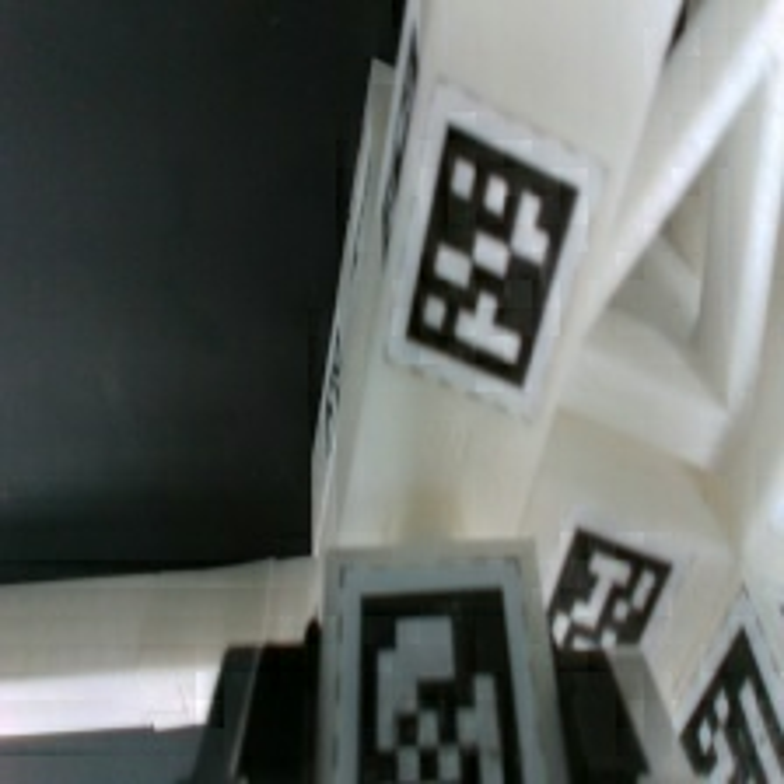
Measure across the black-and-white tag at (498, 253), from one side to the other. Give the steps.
Actual size ~ 2.5 cm
Opposite edges: (413, 226), (570, 276)
Size in pixels = sqrt((570 - 413)**2 + (276 - 226)**2) = 165 px
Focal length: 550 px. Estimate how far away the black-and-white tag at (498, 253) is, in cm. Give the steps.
Distance from the camera = focal length * actual size / size in pixels = 550 * 2.5 / 165 = 8.3 cm
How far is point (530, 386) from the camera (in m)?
0.09
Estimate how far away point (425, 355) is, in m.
0.09
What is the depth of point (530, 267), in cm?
8.6
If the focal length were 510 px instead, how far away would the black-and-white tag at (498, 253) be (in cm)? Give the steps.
Distance from the camera = focal length * actual size / size in pixels = 510 * 2.5 / 165 = 7.7 cm
